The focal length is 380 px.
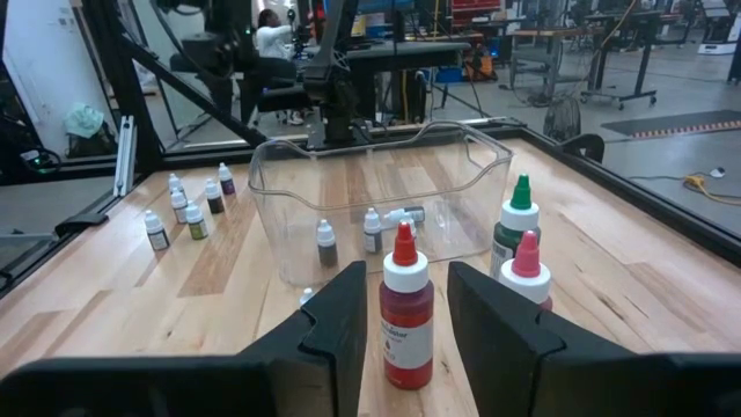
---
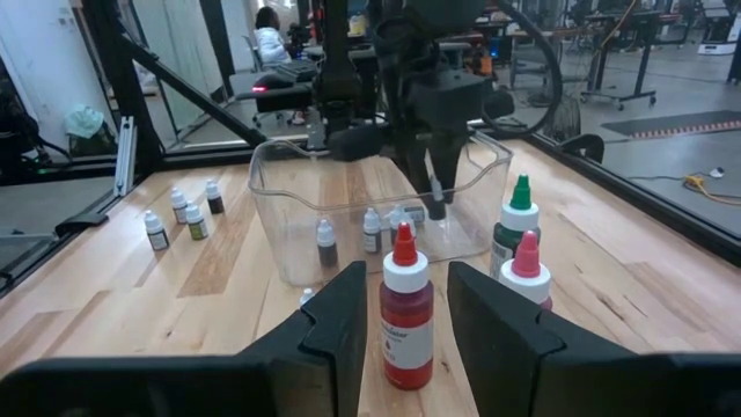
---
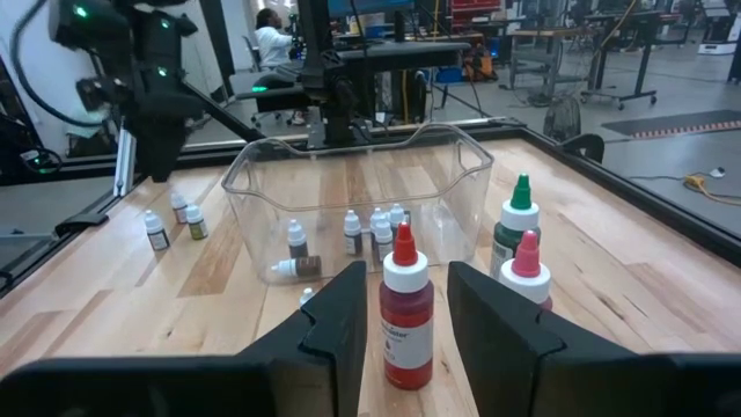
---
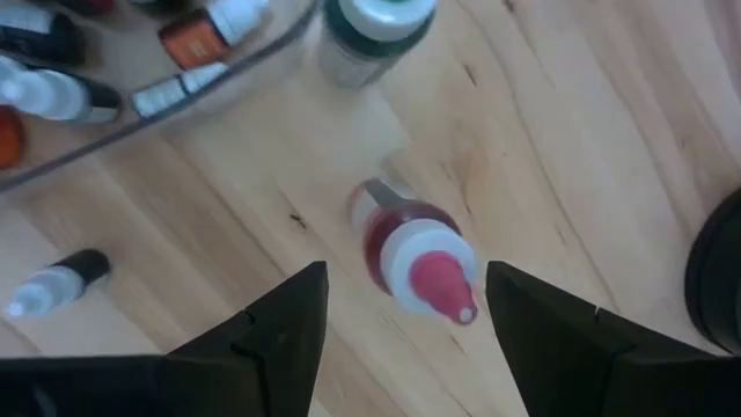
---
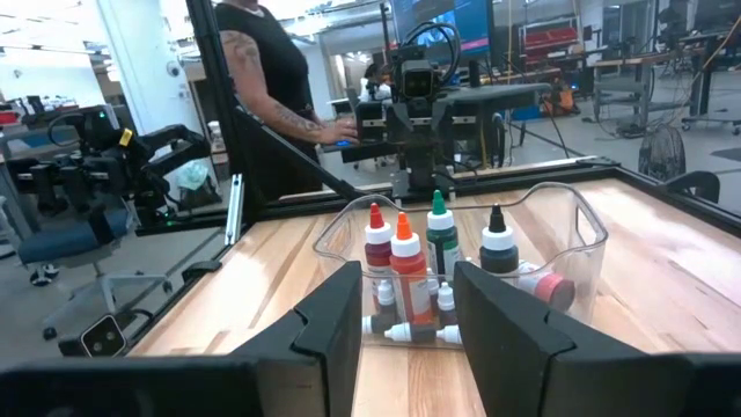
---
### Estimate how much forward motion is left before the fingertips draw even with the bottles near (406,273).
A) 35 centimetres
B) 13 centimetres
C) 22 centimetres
C

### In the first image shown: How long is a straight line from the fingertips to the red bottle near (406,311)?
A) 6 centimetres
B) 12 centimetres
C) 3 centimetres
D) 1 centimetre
B

